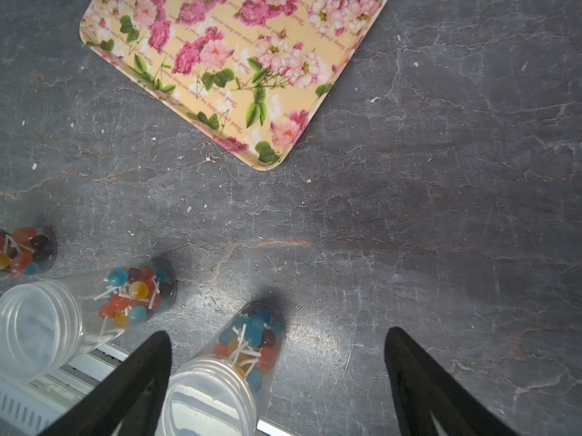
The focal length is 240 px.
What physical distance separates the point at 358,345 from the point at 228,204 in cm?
17.9

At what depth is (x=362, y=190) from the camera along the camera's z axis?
0.778ft

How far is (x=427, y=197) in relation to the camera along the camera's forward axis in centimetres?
23.0

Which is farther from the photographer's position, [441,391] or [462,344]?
[462,344]

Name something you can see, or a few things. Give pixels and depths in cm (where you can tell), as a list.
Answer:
- jar (230, 362)
- candies (252, 340): 18.6 cm

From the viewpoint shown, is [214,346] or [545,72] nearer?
[214,346]

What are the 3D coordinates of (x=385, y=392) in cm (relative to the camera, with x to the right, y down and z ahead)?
(8.5, 14.7, 23.1)

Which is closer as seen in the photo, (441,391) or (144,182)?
(441,391)

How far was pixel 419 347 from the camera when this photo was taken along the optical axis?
0.084 metres

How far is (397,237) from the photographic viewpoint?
23.2cm

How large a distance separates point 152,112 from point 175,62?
59 millimetres

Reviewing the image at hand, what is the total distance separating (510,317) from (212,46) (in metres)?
0.372

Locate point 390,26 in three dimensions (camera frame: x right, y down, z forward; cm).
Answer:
(9.6, -17.4, 24.0)

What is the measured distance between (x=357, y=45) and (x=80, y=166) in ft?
1.102

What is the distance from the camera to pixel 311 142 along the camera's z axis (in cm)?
24.5

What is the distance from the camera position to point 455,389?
0.227ft

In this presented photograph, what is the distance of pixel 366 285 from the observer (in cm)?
23.4

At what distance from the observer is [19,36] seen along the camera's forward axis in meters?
0.304
